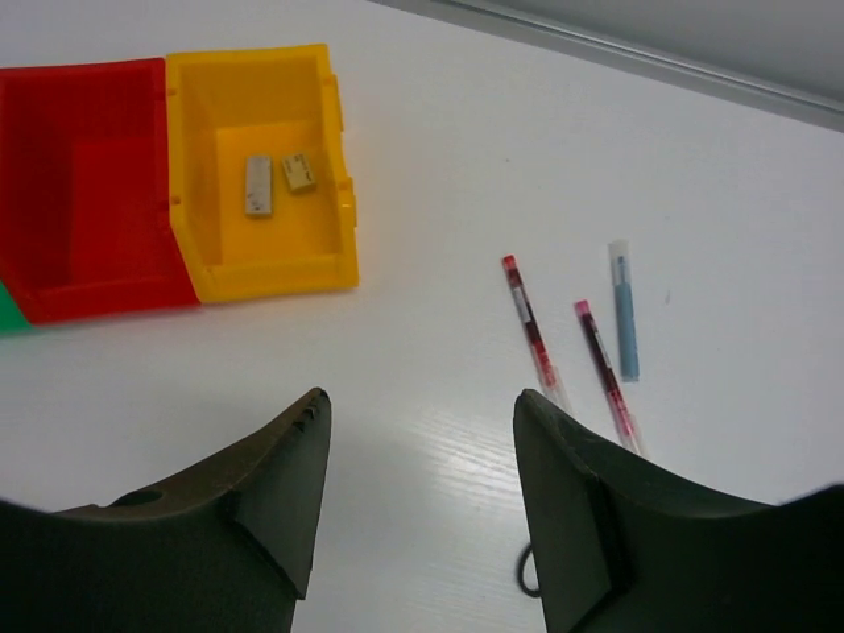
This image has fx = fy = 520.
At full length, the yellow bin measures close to 183 millimetres.
